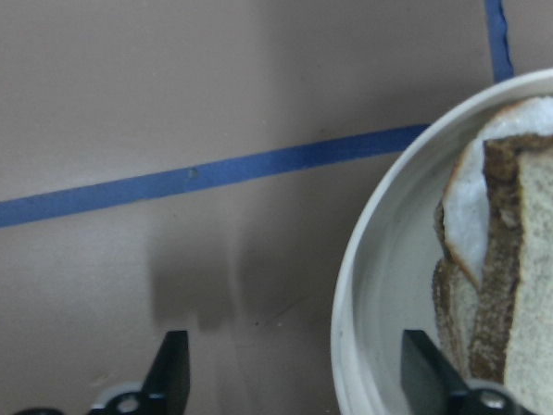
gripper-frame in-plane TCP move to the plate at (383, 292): right: 0.040 m, up: 0.013 m
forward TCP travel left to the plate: 0.025 m
